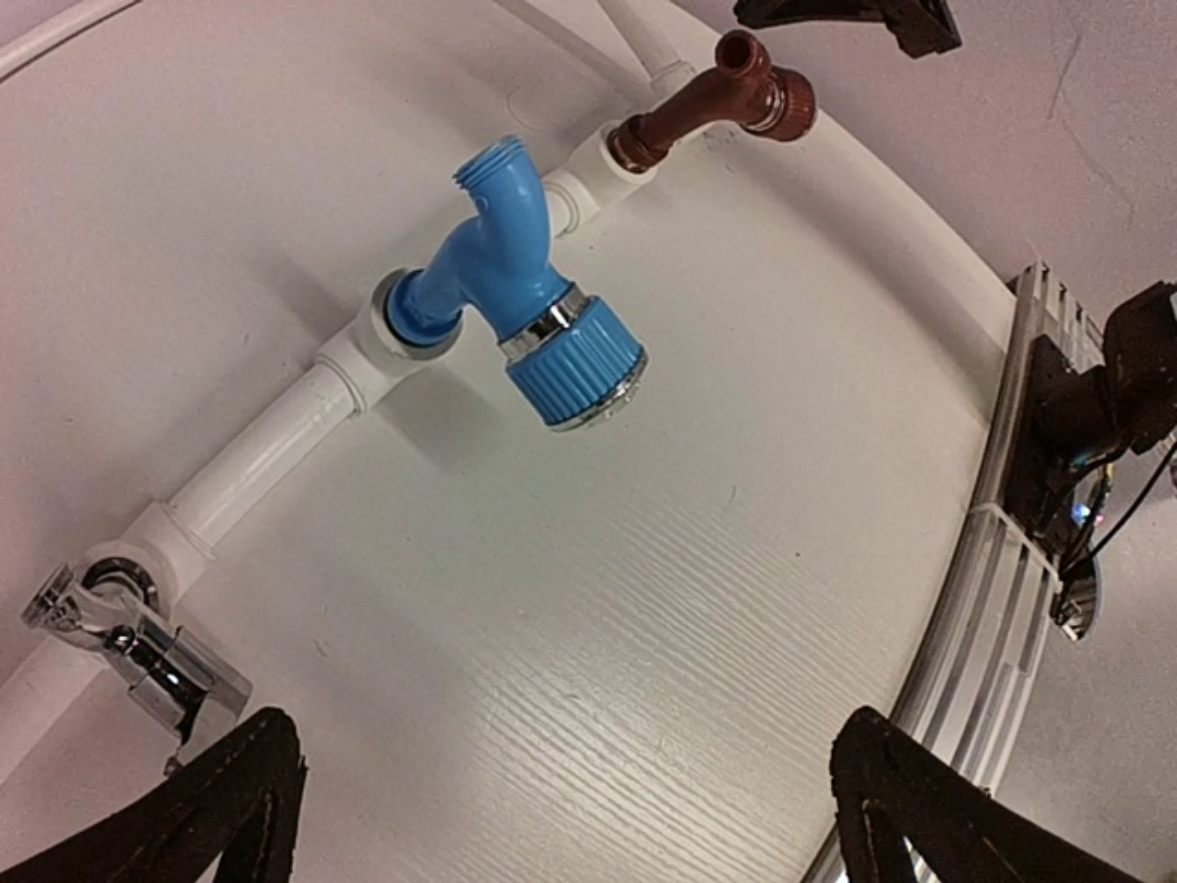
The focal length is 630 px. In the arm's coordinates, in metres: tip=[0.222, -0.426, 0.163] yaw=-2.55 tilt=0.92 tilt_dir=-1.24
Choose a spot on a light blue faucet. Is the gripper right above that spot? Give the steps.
Light blue faucet: pixel (574, 359)
Spot straight below the gripper: (450, 717)
Gap right in the picture ≈ 0.016 m
Gap up in the picture ≈ 0.103 m
Picture right, in the arm's axes = (cos(yaw), sin(yaw)) = (cos(-2.55), sin(-2.55)) = (-0.830, -0.558)
Picture up, in the arm's axes = (-sin(yaw), cos(yaw)) = (0.558, -0.830)
Move = gap right * picture right + gap up * picture up = 0.016 * (-0.830, -0.558) + 0.103 * (0.558, -0.830) = (0.044, -0.094) m
Target = tip + move = (0.222, -0.426) + (0.044, -0.094) = (0.266, -0.520) m
Distance to move = sqrt(0.044^2 + (-0.094)^2) = 0.104 m
Lined up (within 0.02 m)? 0.104 >= 0.02, so no
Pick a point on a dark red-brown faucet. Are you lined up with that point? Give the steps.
Dark red-brown faucet: pixel (762, 96)
Spot straight below the gripper: (450, 717)
Gap right in the picture ≈ 0.093 m
Gap up in the picture ≈ 0.237 m
Picture right, in the arm's axes = (cos(yaw), sin(yaw)) = (cos(-2.55), sin(-2.55)) = (-0.830, -0.558)
Picture up, in the arm's axes = (-sin(yaw), cos(yaw)) = (0.558, -0.830)
Move = gap right * picture right + gap up * picture up = 0.093 * (-0.830, -0.558) + 0.237 * (0.558, -0.830) = (0.055, -0.249) m
Target = tip + move = (0.222, -0.426) + (0.055, -0.249) = (0.277, -0.675) m
Distance to move = sqrt(0.055^2 + (-0.249)^2) = 0.255 m
Lined up (within 0.02 m)? 0.255 >= 0.02, so no
